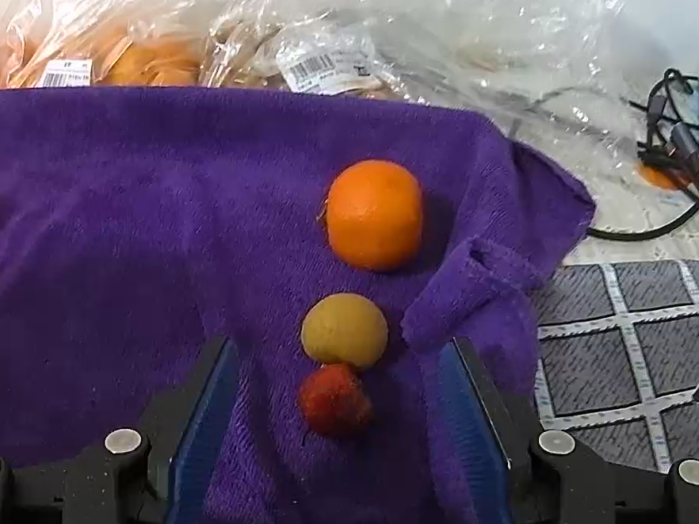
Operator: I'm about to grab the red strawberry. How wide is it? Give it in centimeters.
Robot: The red strawberry: about 1.9cm.
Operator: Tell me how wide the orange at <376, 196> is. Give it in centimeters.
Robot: Around 3.6cm, I'd say.
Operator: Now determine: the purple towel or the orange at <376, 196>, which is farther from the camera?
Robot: The purple towel is the more distant one.
